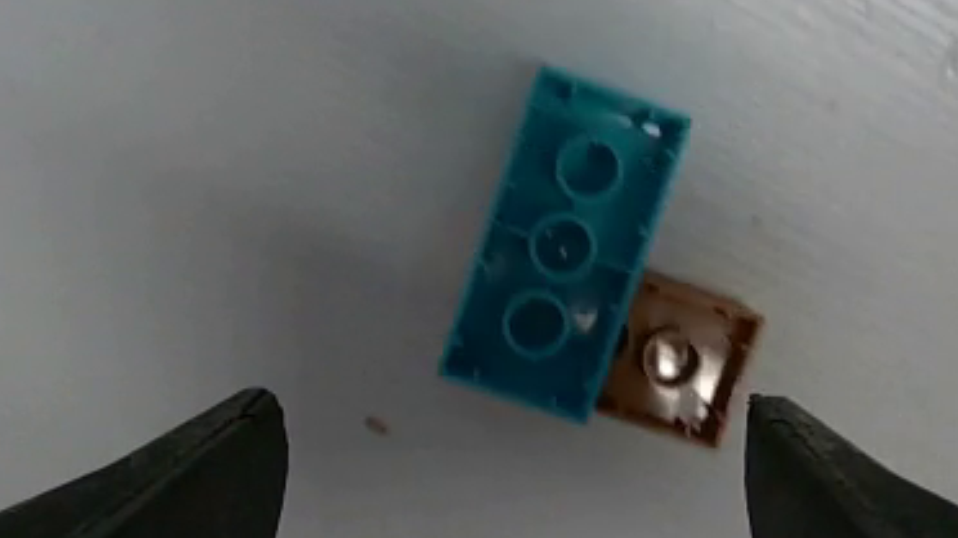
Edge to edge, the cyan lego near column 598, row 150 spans 3.0 centimetres.
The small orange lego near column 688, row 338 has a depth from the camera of 21.9 centimetres.
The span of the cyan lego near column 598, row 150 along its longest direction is 6.2 centimetres.
